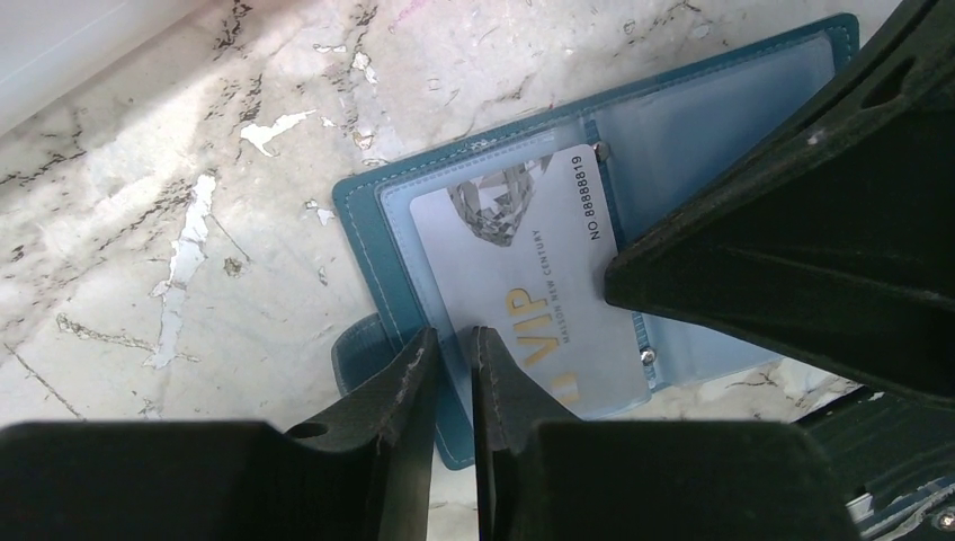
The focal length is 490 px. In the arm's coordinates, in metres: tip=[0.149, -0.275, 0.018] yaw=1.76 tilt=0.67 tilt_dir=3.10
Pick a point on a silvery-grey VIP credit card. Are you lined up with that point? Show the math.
Silvery-grey VIP credit card: at (515, 231)
Spot straight below the gripper: (456, 333)
Gap right in the image ≈ 0.017 m
Gap up in the image ≈ 0.031 m
Image right, in the arm's axes = (cos(yaw), sin(yaw)) = (cos(1.76), sin(1.76)) = (-0.188, 0.982)
Image up, in the arm's axes = (-sin(yaw), cos(yaw)) = (-0.982, -0.188)
Move = gap right * image right + gap up * image up = 0.017 * (-0.188, 0.982) + 0.031 * (-0.982, -0.188) = (-0.034, 0.011) m
Target = tip + move = (0.149, -0.275) + (-0.034, 0.011) = (0.115, -0.264) m
Distance to move = sqrt((-0.034)^2 + 0.011^2) = 0.036 m
Lined up (within 0.02 m)? 0.036 >= 0.02, so no
